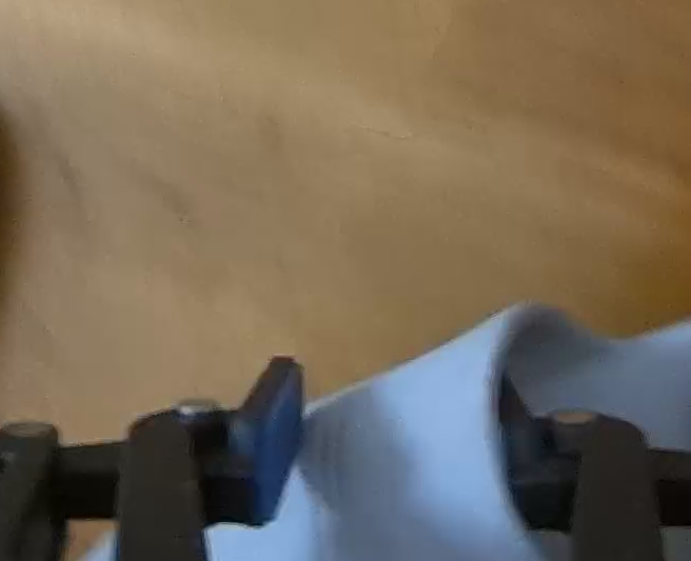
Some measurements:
depth reading for the point at (12, 33): 217 mm.
estimated depth of the point at (45, 111): 214 mm.
front-most of the point at (609, 542), the point at (658, 76): The point at (609, 542).
depth reading for the point at (653, 61): 213 mm.
